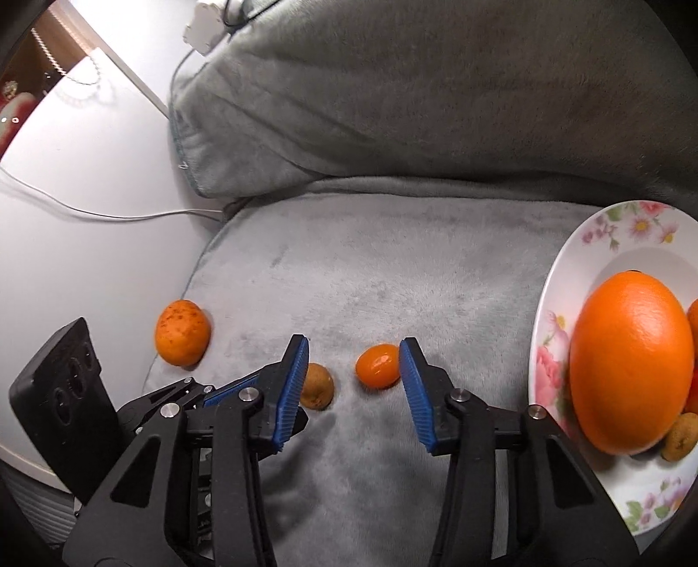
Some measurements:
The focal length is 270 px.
Prompt: Does the camera see the surface at x=191, y=324 from a shorter distance than the surface at x=206, y=483? True or false?
Response: false

Prompt: Does the camera see the surface at x=437, y=59 from a shorter distance than the surface at x=269, y=486? True or false?
Response: true

Prompt: camera to the surface at x=296, y=495 distance pls
A rough figure will do.
Response: about 5 in

